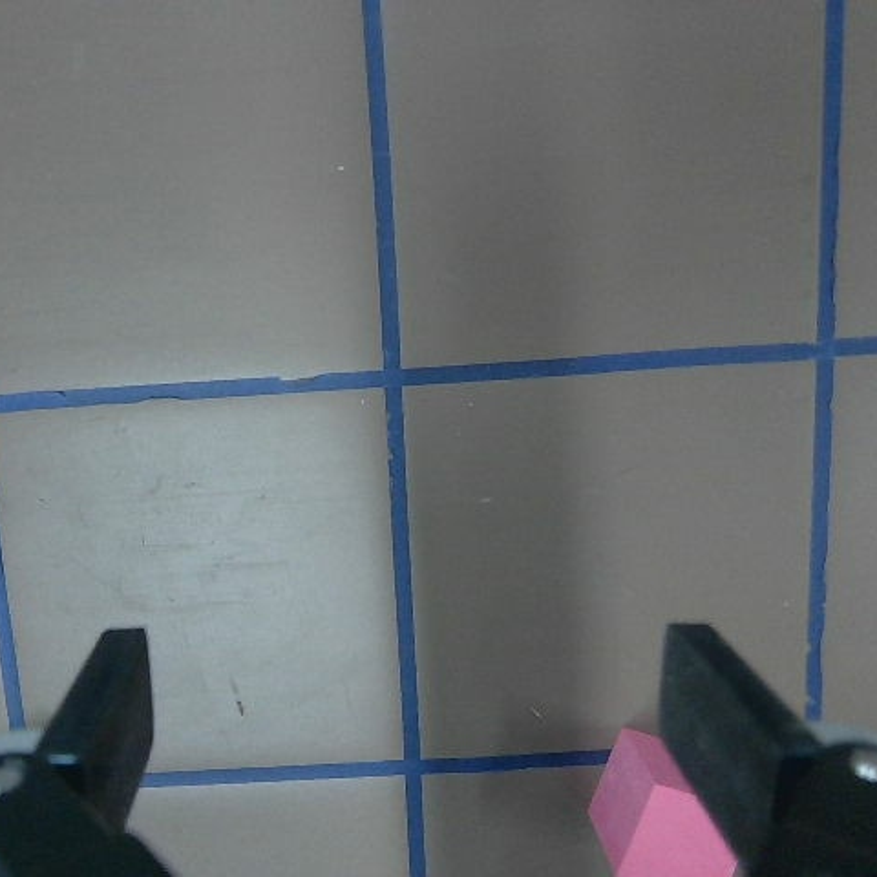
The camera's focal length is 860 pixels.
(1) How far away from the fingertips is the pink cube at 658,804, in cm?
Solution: 36.3 centimetres
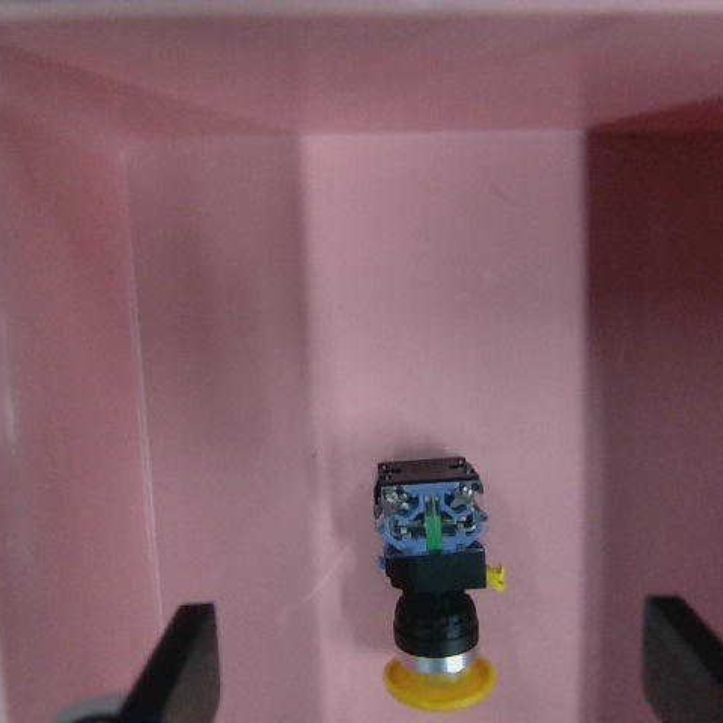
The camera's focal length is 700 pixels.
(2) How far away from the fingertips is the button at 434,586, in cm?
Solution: 6.7 centimetres
